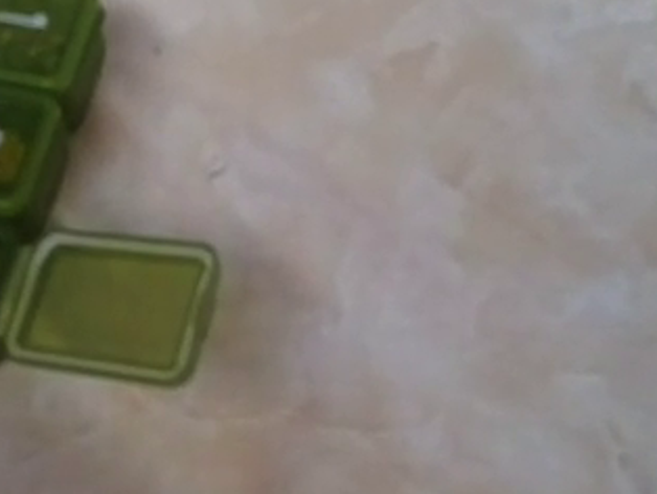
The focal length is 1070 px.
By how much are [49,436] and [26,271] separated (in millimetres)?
35

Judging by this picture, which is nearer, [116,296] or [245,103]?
[116,296]

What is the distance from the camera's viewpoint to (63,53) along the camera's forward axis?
222 mm

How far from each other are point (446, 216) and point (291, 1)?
6.9 cm

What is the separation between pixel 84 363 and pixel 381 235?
2.98 inches

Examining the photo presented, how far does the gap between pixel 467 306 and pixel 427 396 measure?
2.3cm

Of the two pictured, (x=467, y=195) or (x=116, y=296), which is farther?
(x=467, y=195)

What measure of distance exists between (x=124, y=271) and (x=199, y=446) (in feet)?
0.133

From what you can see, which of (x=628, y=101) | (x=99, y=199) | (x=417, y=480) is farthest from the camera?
(x=628, y=101)

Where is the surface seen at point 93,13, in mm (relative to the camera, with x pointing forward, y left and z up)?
(226, 51, 51)

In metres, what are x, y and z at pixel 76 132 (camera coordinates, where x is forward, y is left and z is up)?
(0.240, 0.058, 0.026)

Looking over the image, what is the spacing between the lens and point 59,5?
226 mm

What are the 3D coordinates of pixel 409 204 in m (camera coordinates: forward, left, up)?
(0.241, -0.018, 0.010)

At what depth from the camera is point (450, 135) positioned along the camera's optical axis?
0.820ft

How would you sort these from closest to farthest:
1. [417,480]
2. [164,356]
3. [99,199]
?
[164,356]
[417,480]
[99,199]

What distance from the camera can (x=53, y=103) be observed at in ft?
0.712

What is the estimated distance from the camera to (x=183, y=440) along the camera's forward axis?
21.4cm

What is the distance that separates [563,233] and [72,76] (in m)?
0.114

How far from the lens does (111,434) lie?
213 millimetres

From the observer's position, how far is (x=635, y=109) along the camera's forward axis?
258mm

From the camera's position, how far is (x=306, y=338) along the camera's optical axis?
0.225 m

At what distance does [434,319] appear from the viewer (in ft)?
0.754

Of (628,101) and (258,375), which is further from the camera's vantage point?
(628,101)
